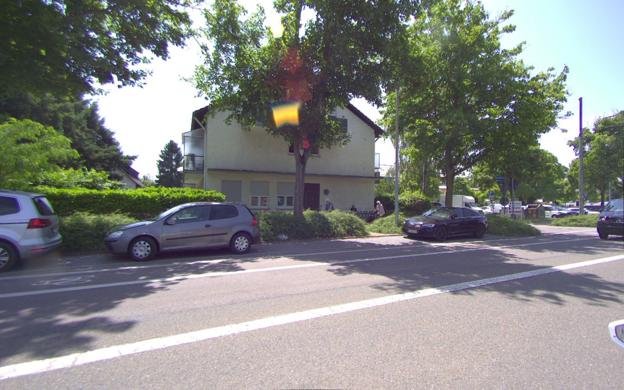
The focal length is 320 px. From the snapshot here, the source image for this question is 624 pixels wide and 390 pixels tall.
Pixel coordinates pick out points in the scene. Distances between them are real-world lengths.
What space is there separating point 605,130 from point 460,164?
21.0 metres

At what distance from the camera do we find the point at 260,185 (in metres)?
21.0

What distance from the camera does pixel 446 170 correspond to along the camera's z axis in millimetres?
18860

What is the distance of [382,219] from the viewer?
54.3 ft

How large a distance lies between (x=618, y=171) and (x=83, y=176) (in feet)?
155

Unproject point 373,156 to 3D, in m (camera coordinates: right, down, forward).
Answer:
(4.46, -2.94, 24.20)

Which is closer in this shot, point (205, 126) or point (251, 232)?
point (251, 232)

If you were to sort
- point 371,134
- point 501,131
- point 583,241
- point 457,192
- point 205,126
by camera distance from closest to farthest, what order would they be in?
point 583,241 < point 501,131 < point 205,126 < point 371,134 < point 457,192

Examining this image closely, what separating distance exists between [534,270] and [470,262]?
4.24 feet

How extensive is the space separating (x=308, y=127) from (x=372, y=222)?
21.6 feet

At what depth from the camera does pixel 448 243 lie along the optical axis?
468 inches

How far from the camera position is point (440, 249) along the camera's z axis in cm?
1022

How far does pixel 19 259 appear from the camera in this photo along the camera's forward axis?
7.80 metres

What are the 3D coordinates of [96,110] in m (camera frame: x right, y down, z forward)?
(-28.29, -10.85, 41.60)

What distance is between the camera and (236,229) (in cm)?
971

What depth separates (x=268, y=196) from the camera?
832 inches

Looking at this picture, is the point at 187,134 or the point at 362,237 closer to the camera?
the point at 362,237

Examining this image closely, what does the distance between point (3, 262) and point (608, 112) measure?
133 feet

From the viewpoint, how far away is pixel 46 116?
2410 cm

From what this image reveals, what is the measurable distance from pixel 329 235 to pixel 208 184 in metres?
9.81

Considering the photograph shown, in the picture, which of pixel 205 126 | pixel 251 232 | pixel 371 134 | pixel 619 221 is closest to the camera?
pixel 251 232

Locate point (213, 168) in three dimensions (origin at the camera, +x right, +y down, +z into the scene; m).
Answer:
(-5.92, -1.63, 18.65)

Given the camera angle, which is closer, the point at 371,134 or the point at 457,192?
the point at 371,134
